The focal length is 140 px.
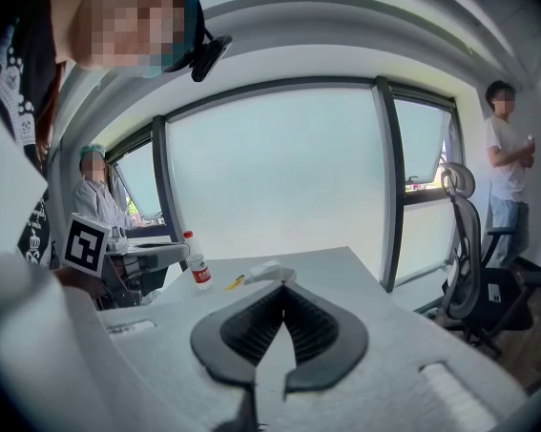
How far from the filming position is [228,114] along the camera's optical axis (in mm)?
864

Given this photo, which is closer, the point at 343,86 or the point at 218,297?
the point at 218,297

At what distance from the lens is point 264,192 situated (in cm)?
95.7

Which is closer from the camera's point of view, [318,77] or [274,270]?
[274,270]

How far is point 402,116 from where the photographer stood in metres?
0.719

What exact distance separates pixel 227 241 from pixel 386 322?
1029 mm

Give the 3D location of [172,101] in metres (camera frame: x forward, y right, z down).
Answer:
(0.714, -0.684, -0.754)

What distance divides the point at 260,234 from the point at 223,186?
426 millimetres

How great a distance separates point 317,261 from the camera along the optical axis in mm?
578

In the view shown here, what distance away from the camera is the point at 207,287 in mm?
499

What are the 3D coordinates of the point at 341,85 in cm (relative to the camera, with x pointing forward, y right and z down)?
(69.4, 46.4, -89.6)

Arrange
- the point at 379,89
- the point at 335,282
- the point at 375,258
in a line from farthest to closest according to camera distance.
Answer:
the point at 375,258 → the point at 379,89 → the point at 335,282

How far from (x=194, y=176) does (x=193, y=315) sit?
3.000ft

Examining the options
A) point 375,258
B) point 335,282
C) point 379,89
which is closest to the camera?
point 335,282

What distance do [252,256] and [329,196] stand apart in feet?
2.324

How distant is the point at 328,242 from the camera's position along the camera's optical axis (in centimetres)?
99.0

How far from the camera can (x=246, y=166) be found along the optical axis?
36.65 inches

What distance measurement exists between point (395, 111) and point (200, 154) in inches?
55.77

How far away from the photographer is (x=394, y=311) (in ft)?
0.826

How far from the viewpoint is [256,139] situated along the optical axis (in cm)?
88.4

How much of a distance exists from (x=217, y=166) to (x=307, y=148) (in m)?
0.632

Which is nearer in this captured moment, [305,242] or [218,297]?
[218,297]

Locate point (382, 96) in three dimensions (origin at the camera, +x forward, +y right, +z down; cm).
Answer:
(62.4, 74.4, -81.3)
